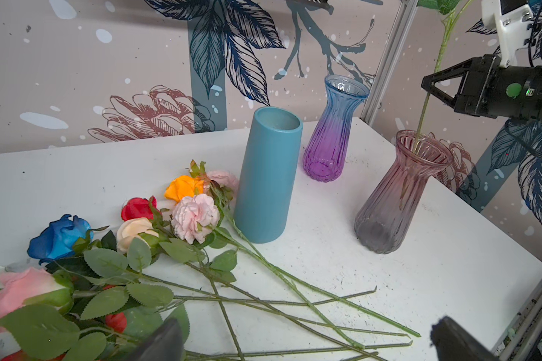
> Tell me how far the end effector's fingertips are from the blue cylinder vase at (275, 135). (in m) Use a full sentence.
The distance from the fingertips to the blue cylinder vase at (275, 135) is 0.279 metres.
